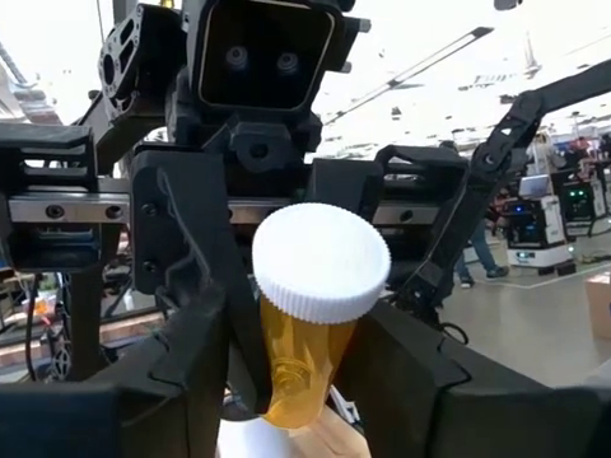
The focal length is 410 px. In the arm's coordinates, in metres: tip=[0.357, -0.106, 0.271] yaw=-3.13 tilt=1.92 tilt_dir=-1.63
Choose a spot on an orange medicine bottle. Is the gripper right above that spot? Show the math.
Orange medicine bottle: at (320, 249)
Spot straight below the gripper: (310, 405)
Gap right in the image ~ 0.005 m
Gap up in the image ~ -0.034 m (measured in the arm's xy plane; from this camera angle, the point appears above the landing spot)
Image right, in the arm's axes = (cos(yaw), sin(yaw)) = (cos(-3.13), sin(-3.13)) = (-1.000, -0.012)
Image up, in the arm's axes = (-sin(yaw), cos(yaw)) = (0.012, -1.000)
Move = gap right * image right + gap up * image up = 0.005 * (-1.000, -0.012) + (-0.034) * (0.012, -1.000) = (-0.005, 0.034) m
Goal = tip + move = (0.357, -0.106) + (-0.005, 0.034) = (0.352, -0.072) m
Distance to move = sqrt((-0.005)**2 + 0.034**2) = 0.034 m
Lined up (within 0.02 m)? 0.034 >= 0.02, so no
